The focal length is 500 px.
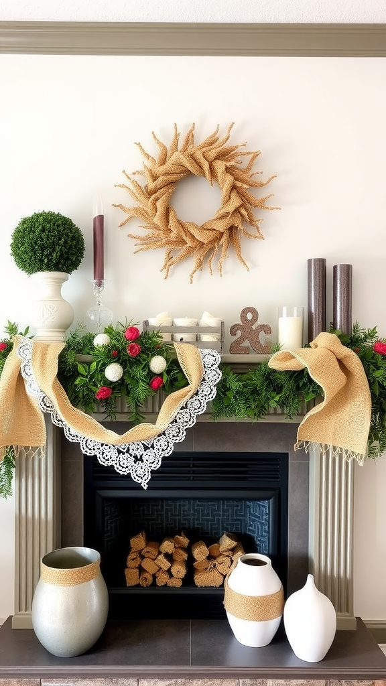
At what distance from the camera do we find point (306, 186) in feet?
6.28

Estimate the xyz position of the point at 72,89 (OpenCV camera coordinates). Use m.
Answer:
(-0.46, -0.97, 1.90)

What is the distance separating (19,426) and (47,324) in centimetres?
36

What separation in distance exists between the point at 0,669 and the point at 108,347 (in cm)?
106

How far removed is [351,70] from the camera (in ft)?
6.25

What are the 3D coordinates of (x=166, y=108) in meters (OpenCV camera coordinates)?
(-0.10, -0.90, 1.90)

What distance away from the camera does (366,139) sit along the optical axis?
75.2 inches

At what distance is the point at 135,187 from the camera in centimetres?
185

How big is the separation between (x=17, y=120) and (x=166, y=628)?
1.97 m

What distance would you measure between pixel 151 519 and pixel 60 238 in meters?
1.17

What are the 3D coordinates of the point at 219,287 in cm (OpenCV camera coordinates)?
(10, -21, 192)

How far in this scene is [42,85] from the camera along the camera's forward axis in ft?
6.24

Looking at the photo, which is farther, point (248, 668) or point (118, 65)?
point (118, 65)

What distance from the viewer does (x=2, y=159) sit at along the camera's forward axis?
6.24ft

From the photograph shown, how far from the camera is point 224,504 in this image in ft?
6.65

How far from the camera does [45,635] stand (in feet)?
5.16

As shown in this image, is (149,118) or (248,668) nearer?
(248,668)

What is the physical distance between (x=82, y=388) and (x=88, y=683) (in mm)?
914

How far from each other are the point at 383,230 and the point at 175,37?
3.53 feet

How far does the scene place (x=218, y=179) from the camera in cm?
185
